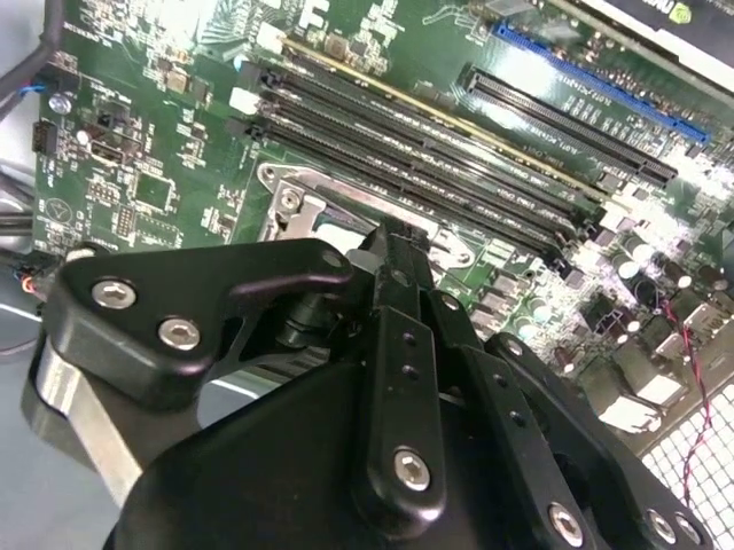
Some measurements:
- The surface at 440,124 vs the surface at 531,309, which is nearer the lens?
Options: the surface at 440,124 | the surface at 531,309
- the surface at 440,124
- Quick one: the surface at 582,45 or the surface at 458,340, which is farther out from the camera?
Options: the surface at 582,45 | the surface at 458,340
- the surface at 582,45
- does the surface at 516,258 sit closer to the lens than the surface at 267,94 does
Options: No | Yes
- No
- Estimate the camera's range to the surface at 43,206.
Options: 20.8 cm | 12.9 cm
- 20.8 cm
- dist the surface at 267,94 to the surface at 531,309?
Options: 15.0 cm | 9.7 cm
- 15.0 cm
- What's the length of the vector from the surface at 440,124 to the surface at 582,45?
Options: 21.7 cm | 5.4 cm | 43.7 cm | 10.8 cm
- 5.4 cm
